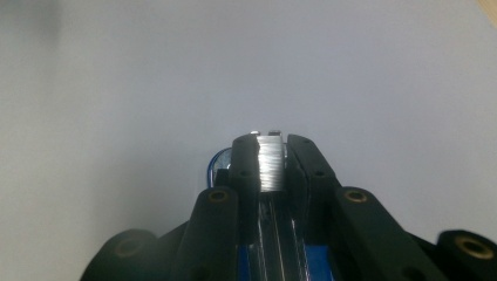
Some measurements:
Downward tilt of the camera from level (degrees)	66
